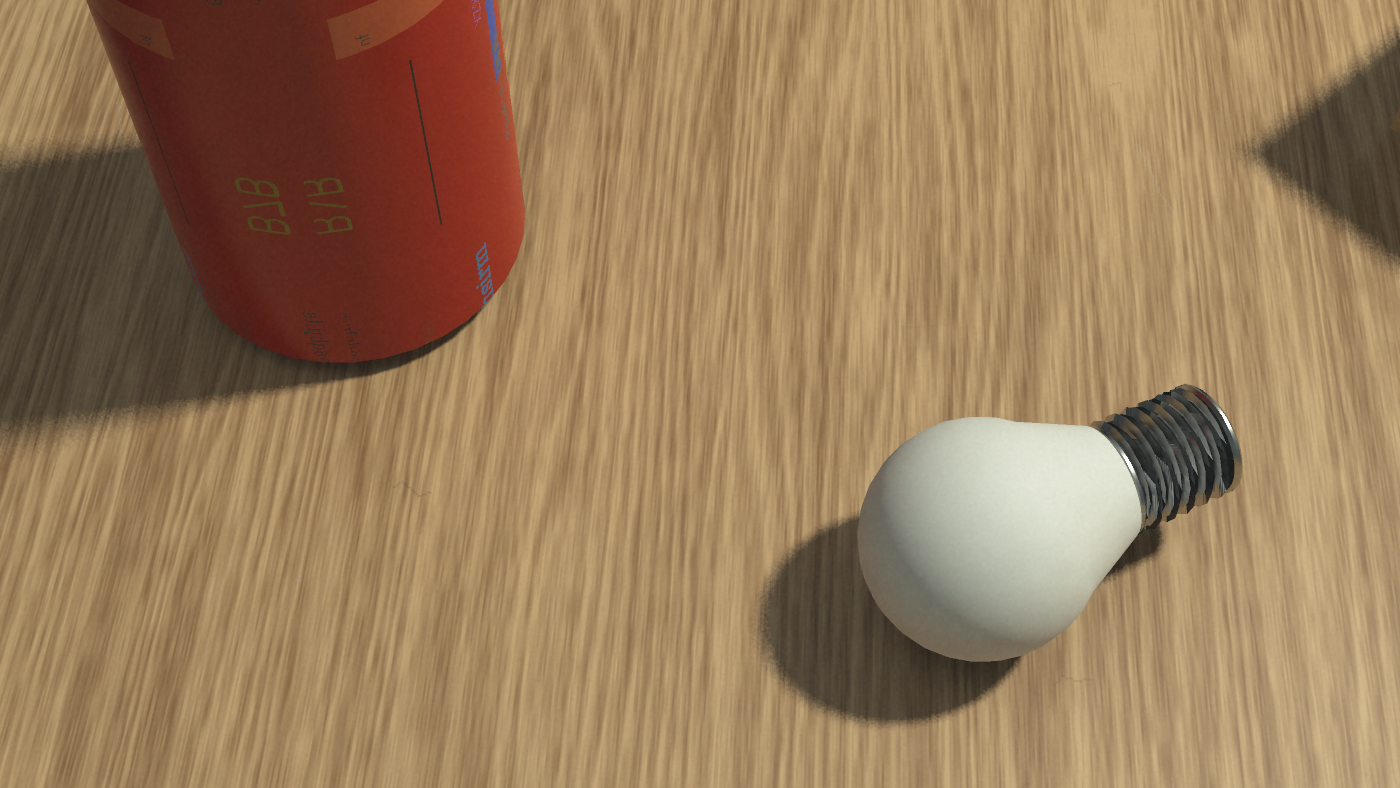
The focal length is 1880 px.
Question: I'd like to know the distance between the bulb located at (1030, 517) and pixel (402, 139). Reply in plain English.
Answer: Around 5.8 inches.

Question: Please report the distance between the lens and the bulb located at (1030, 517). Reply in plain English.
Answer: Estimated at 14.5 inches.

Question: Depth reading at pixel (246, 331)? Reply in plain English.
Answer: Roughly 17.3 inches from the viewpoint.

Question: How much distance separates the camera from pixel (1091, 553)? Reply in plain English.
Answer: Close to 14.8 inches.

